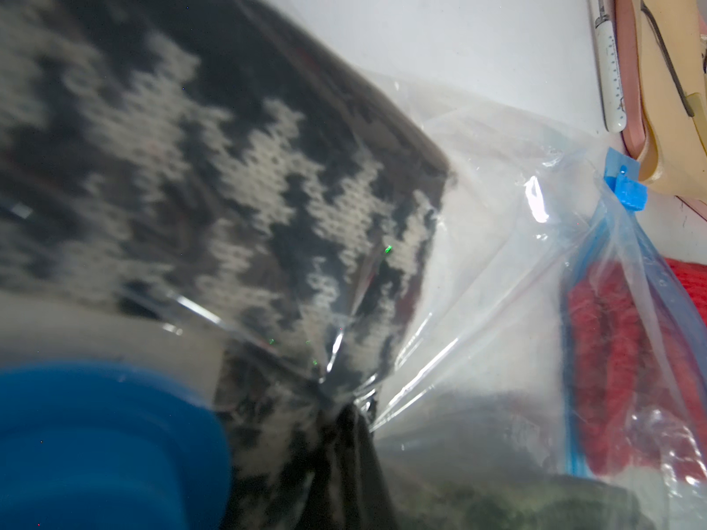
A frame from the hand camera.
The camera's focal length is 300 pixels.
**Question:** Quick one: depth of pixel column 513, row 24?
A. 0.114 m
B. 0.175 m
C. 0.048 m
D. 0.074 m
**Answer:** B

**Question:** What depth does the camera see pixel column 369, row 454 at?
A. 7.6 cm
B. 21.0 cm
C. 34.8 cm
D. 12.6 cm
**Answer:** A

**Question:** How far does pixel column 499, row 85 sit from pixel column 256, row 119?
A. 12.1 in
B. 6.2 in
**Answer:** B

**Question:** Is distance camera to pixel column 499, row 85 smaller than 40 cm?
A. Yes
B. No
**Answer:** A

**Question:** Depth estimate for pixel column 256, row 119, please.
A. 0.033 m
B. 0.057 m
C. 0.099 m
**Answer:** B

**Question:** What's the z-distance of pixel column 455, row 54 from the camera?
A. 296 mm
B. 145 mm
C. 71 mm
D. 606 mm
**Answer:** B

